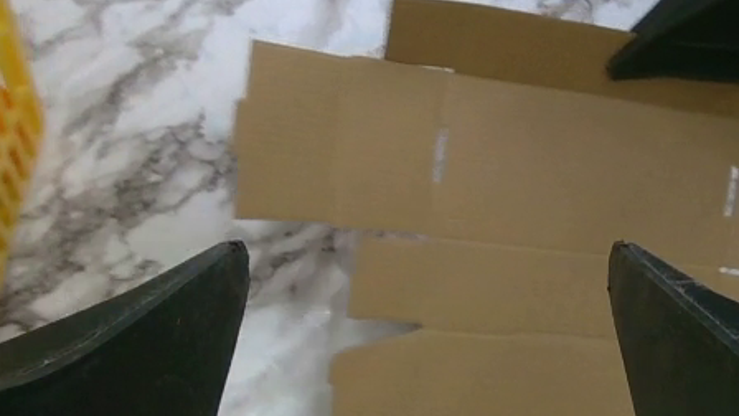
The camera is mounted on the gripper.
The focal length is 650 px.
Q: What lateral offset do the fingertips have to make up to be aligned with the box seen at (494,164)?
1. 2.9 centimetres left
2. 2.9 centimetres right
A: 2
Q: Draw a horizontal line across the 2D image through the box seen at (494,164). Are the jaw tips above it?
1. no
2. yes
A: 1
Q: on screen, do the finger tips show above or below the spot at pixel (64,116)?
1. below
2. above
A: 1
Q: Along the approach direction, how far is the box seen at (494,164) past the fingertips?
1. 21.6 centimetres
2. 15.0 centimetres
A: 2
